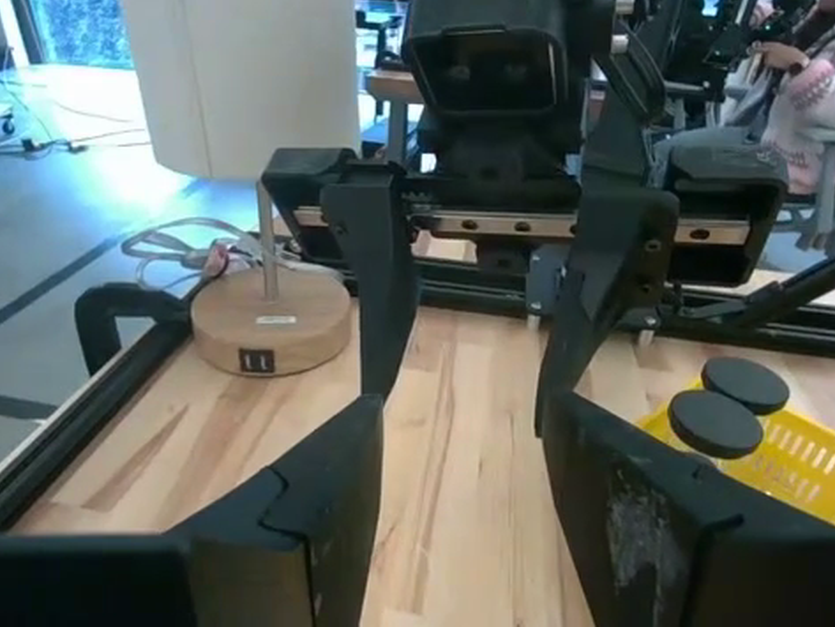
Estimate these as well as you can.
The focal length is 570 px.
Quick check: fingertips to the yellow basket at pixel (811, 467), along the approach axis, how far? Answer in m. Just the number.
0.218
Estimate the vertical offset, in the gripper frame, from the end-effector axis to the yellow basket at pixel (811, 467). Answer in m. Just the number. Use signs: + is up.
-0.164
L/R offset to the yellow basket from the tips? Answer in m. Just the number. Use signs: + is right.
0.247
